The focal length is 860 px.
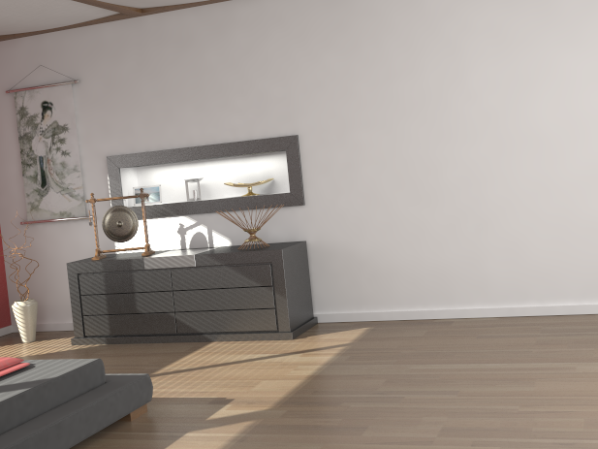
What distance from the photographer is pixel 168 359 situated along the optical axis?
550cm

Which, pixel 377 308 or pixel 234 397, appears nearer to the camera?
pixel 234 397

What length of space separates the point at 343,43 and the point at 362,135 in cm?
66

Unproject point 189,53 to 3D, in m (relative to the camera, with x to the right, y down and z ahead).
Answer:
(-0.82, -1.28, 6.42)

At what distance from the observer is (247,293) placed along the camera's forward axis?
5.83 metres

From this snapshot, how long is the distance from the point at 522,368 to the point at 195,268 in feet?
8.05

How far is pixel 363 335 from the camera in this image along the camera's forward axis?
5.67 metres

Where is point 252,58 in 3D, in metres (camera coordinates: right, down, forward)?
(-0.34, -1.21, 6.25)

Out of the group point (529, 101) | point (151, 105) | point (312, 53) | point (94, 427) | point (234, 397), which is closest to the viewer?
point (94, 427)

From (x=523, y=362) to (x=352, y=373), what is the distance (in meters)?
0.90

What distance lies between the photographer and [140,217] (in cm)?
667

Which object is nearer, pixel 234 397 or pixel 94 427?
pixel 94 427

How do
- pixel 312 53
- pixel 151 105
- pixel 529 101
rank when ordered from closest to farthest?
pixel 529 101, pixel 312 53, pixel 151 105

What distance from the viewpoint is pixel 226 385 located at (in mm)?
4673

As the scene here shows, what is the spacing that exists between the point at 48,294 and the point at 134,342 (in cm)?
128

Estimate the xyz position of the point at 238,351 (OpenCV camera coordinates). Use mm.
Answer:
(-386, 814, 5529)

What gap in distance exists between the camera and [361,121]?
6.03 meters

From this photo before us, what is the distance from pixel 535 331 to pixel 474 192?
105 cm

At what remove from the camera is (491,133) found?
574 centimetres

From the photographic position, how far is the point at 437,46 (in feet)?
19.0

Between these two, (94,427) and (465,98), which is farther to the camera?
(465,98)

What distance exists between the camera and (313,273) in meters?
6.26

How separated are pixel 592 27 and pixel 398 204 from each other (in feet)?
5.57
